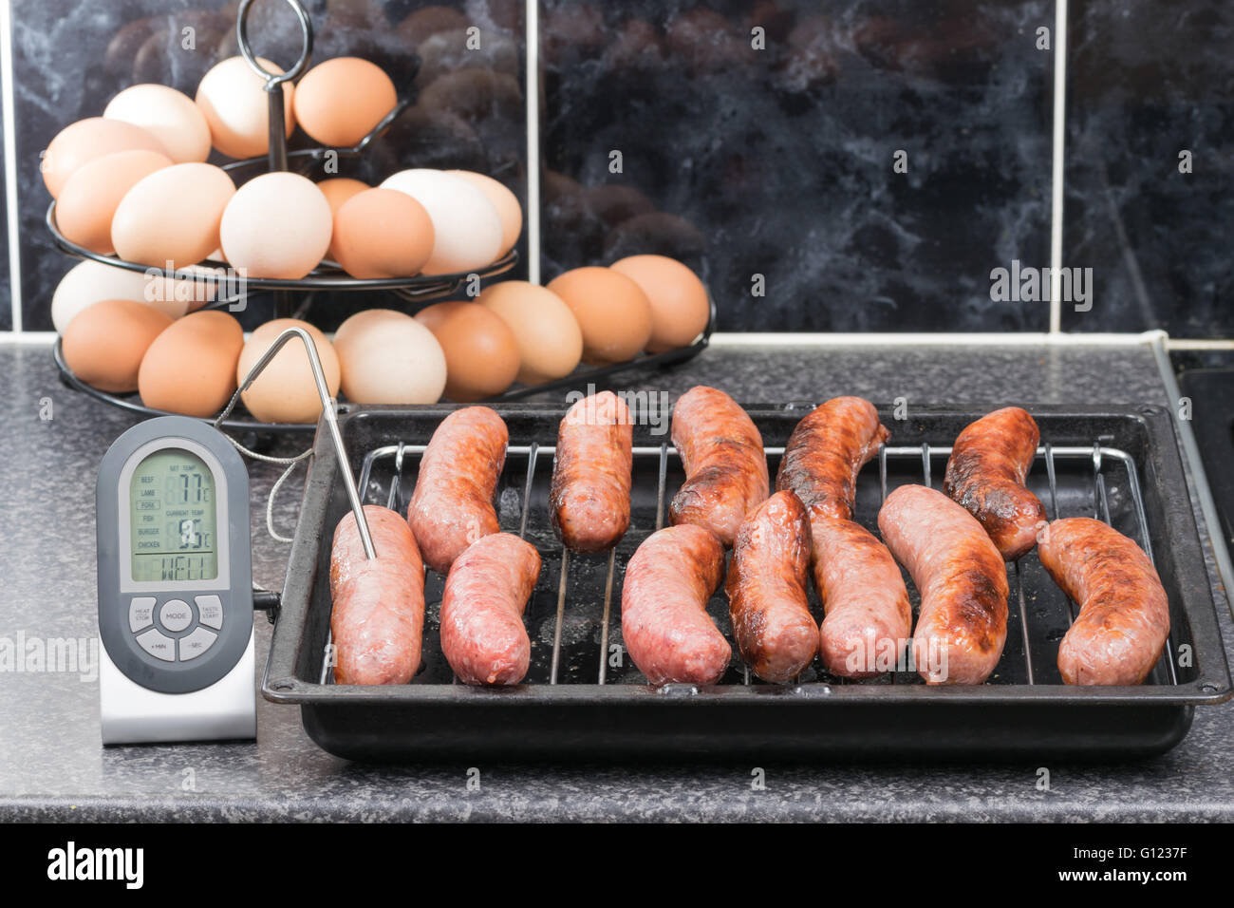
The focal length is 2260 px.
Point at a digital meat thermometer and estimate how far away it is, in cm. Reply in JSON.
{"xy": [174, 587], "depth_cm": 73.3}
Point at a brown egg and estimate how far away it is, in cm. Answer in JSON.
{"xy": [90, 147], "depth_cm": 96.5}
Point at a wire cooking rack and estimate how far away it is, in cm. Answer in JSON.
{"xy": [1029, 583], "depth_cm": 79.7}
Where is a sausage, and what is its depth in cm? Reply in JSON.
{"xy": [948, 584], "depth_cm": 73.5}
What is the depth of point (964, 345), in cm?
108.2
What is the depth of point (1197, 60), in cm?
103.3
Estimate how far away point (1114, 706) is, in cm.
69.8
